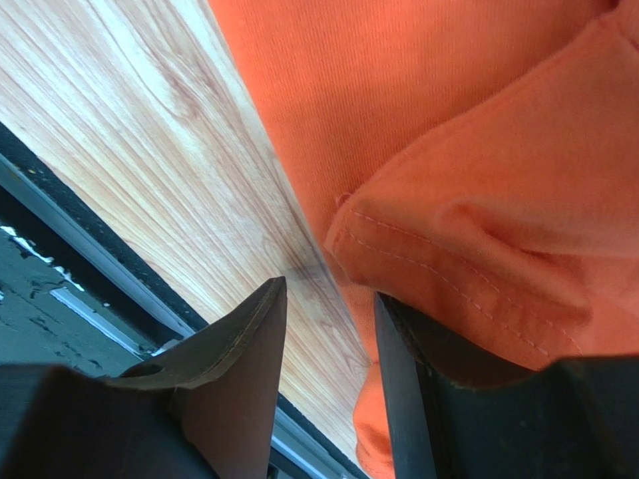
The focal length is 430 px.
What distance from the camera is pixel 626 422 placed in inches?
1.20

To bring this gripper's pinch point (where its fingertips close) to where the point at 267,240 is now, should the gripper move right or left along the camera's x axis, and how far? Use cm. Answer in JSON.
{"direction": "left", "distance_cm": 2.1}

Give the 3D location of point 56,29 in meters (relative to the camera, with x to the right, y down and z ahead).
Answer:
(-0.061, -0.048, 0.100)

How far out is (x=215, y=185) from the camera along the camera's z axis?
129 millimetres

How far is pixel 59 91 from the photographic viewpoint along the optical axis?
11.2cm

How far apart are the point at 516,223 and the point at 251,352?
71 millimetres

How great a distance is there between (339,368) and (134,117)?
142mm

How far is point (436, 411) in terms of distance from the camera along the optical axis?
0.061 metres

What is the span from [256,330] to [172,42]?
68 mm

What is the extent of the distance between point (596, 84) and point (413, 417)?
0.074 metres

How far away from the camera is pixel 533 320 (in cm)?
12.3

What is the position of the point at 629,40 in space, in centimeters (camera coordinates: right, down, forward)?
(5.8, -3.7, 7.8)

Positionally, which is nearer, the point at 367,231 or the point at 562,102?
the point at 562,102

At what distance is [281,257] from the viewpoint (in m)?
0.149

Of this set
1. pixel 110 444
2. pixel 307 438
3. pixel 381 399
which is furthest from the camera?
pixel 307 438

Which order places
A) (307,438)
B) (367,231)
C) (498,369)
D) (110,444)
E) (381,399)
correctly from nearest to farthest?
1. (110,444)
2. (498,369)
3. (367,231)
4. (381,399)
5. (307,438)

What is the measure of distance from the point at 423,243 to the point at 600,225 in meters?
0.043

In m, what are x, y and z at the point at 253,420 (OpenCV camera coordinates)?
(-0.014, 0.037, 0.089)

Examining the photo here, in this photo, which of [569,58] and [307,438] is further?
[307,438]

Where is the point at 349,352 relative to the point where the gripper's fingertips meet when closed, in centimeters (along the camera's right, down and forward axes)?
(1.0, 3.4, 4.1)

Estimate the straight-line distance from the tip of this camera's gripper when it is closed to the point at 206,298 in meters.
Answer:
0.057

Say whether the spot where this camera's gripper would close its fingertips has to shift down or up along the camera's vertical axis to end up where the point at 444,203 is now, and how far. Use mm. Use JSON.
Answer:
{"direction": "up", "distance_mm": 26}

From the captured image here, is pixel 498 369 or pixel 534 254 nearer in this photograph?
pixel 498 369

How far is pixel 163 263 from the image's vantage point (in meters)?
0.163

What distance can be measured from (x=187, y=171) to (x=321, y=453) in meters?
0.290

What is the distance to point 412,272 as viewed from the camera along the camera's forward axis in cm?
12.6

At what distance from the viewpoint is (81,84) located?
0.110 m
